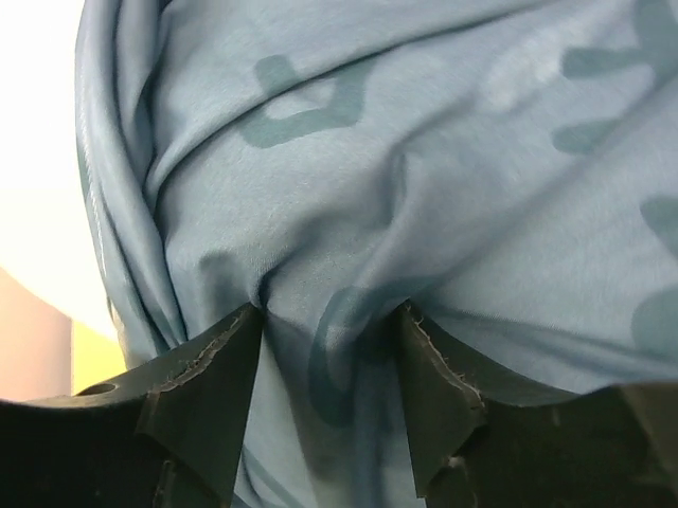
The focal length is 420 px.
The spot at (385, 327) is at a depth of 13.3cm.
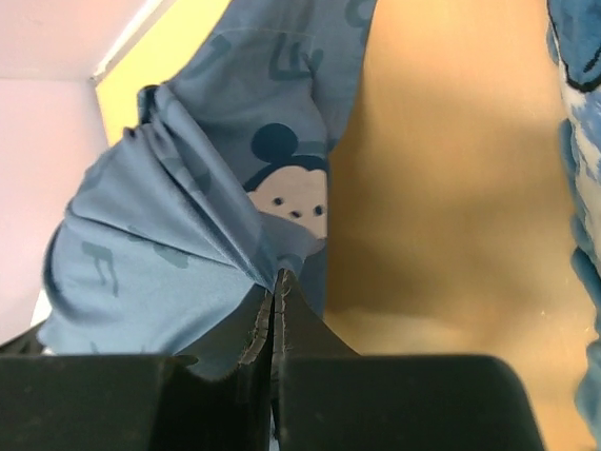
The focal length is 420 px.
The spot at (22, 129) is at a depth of 76.8cm.
